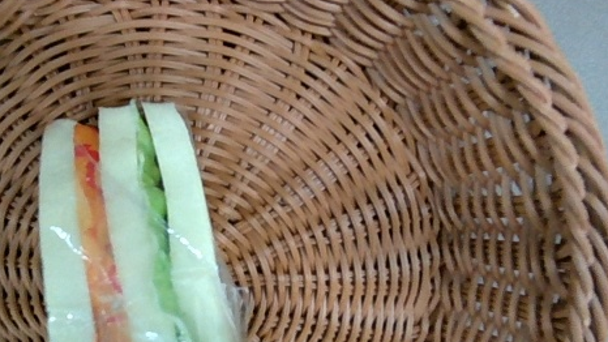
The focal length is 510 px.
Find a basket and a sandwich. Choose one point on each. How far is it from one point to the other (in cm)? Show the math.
Basket: pixel (356, 141), depth ≈ 18.8 cm
Sandwich: pixel (131, 269), depth ≈ 14.5 cm
Difference in the image plane ≈ 8.6 cm
Depth difference = 18.8 - 14.5 = 4.3 cm
Distance = √(difference in the image plane² + depth difference²) = √(8.6² + 4.3²) = 9.6 cm
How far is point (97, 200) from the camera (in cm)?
15.4
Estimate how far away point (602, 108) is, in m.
0.20
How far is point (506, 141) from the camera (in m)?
0.16
